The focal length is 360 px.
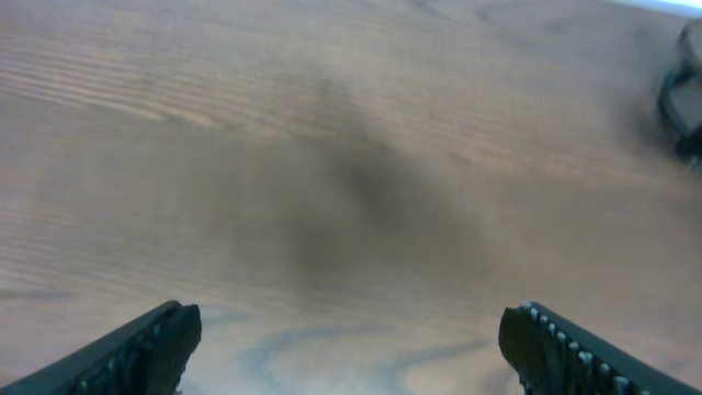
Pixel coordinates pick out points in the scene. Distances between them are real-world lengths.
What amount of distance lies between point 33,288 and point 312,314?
233 millimetres

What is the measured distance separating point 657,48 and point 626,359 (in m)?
0.64

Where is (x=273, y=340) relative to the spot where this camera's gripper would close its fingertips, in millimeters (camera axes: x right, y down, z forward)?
(-67, 87, 205)

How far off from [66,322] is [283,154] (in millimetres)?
233

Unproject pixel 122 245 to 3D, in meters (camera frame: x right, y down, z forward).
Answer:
(-0.207, 0.042, 0.315)

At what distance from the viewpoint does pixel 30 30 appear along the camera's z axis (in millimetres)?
392

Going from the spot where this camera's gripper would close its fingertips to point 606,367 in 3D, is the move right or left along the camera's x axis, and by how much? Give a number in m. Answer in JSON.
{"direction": "right", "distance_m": 0.048}

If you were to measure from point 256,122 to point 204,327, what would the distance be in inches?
8.20

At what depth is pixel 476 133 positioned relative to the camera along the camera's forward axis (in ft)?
1.35

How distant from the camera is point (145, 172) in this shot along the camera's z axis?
0.34 metres

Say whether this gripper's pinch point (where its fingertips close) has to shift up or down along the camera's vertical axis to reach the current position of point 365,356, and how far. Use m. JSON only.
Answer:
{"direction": "down", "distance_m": 0.102}

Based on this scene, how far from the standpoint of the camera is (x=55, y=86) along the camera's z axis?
1.211ft

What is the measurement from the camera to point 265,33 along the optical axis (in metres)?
0.43

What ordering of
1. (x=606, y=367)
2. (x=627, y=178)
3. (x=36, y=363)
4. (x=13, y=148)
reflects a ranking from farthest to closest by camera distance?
(x=627, y=178) > (x=13, y=148) > (x=36, y=363) > (x=606, y=367)

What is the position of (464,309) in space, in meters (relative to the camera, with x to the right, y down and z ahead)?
(0.103, 0.104, 0.329)

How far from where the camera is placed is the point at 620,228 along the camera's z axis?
38.4 centimetres

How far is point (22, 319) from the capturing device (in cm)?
28.4

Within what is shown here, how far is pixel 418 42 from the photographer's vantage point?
458 mm

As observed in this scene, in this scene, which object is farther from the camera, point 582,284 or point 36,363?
point 582,284

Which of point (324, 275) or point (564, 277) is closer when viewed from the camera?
point (324, 275)

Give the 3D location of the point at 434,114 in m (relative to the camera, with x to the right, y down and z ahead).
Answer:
(0.094, -0.097, 0.415)

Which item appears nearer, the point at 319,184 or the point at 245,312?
the point at 245,312

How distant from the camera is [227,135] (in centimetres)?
37.1

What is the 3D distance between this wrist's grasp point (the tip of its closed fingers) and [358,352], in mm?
231

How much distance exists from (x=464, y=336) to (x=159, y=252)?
284 mm

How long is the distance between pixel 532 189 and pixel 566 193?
0.04 m

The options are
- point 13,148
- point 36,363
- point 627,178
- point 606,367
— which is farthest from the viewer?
point 627,178
